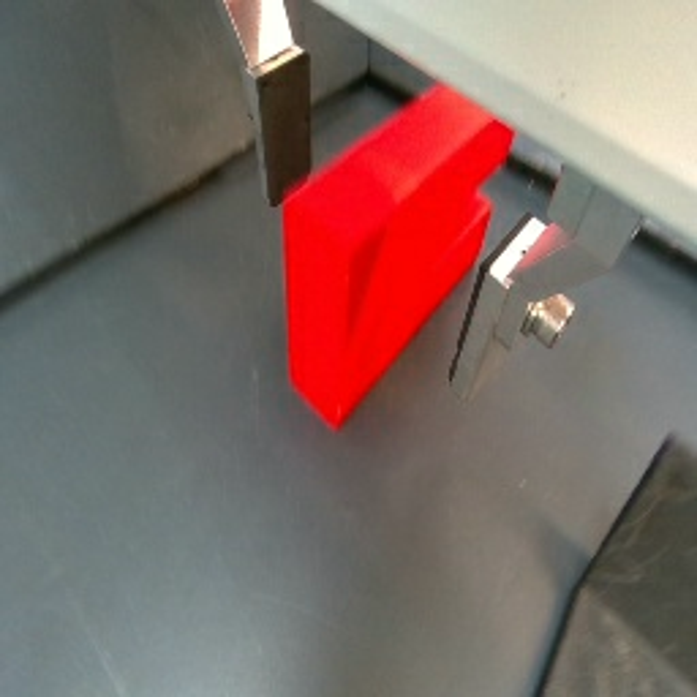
### Which is closest to the camera between pixel (554, 616) and pixel (665, 428)?
Pixel (554, 616)

### Need to know if pixel (317, 145) is further from the camera than pixel (575, 673). Return a boolean.
True

### What is the direct line distance between pixel (431, 671) and pixel (554, 616)? No need to be exact.
About 4 centimetres

